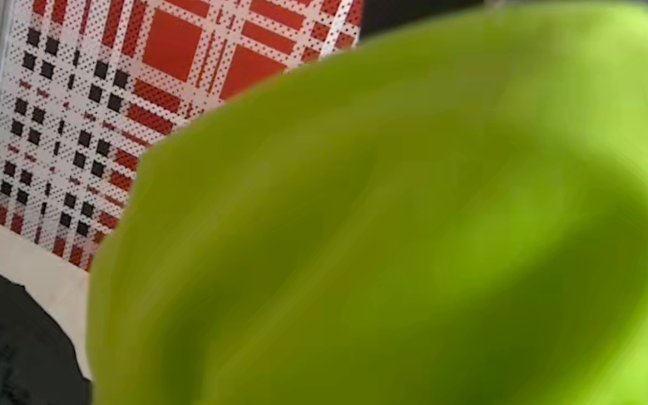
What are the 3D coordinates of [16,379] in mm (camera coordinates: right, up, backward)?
(-315, -170, -526)

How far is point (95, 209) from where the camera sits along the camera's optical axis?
0.79m

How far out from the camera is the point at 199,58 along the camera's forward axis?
2.292ft

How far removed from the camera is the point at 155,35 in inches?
27.18

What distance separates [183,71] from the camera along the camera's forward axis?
70.5cm

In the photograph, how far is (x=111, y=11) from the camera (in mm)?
682

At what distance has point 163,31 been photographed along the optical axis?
68.8 cm

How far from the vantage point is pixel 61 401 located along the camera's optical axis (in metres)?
0.56

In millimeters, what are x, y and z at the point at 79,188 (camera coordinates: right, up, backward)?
(-366, 20, -779)

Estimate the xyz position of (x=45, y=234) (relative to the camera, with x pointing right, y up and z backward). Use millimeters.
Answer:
(-442, -49, -818)

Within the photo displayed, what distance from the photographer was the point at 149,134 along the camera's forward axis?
0.74m

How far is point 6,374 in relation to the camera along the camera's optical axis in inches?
20.39
